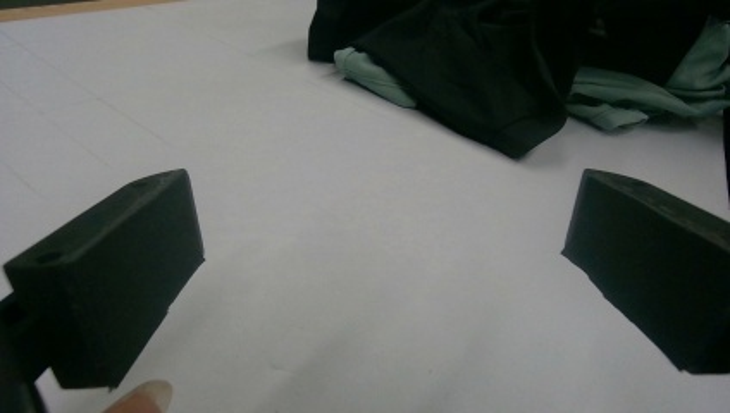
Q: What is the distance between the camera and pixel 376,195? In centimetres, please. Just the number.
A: 19.6
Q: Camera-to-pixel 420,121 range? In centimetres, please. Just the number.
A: 26.6
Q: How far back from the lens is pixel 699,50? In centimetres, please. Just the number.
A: 29.2
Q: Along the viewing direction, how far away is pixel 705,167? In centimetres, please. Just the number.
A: 28.8
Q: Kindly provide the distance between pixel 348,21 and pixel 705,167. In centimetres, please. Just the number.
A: 30.4
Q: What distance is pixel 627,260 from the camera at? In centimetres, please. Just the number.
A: 7.4
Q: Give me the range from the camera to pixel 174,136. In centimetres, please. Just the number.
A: 20.8
